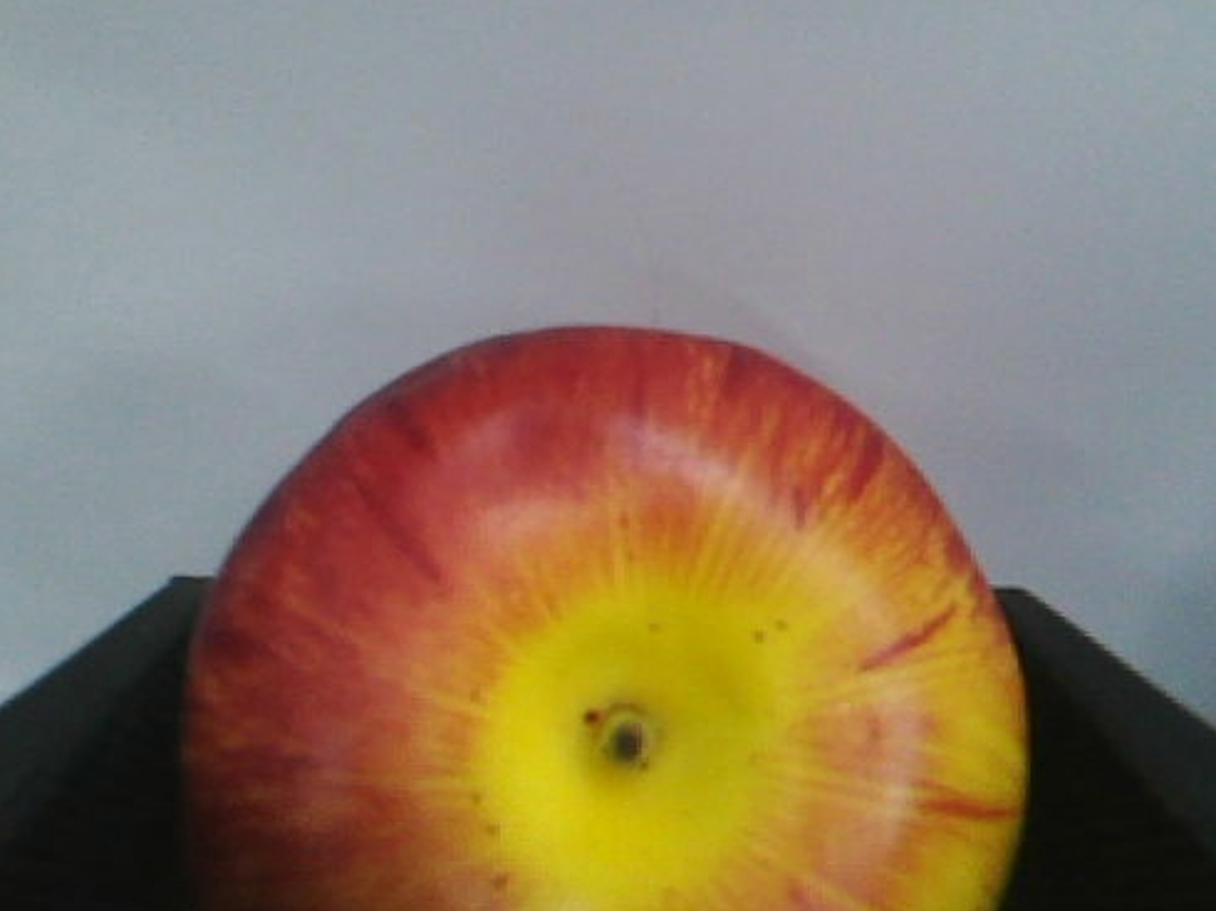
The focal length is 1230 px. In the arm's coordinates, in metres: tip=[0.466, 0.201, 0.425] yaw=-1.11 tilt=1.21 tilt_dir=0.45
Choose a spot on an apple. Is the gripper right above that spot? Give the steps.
Apple: at (610, 652)
Going straight down, the gripper lands at: (599, 666)
Offset right in the picture ≈ 0.000 m
Offset up in the picture ≈ -0.016 m
Picture right, in the arm's axes = (cos(yaw), sin(yaw)) = (cos(-1.11), sin(-1.11)) = (0.445, -0.896)
Picture up, in the arm's axes = (-sin(yaw), cos(yaw)) = (0.896, 0.445)
Move = offset right * picture right + offset up * picture up = 0.000 * (0.445, -0.896) + (-0.016) * (0.896, 0.445) = (-0.014, -0.007) m
Target = tip + move = (0.466, 0.201) + (-0.014, -0.007) = (0.452, 0.194) m
Length of the move = sqrt((-0.014)^2 + (-0.007)^2) = 0.016 m
Lined up (within 0.02 m)? 0.016 < 0.02, so yes
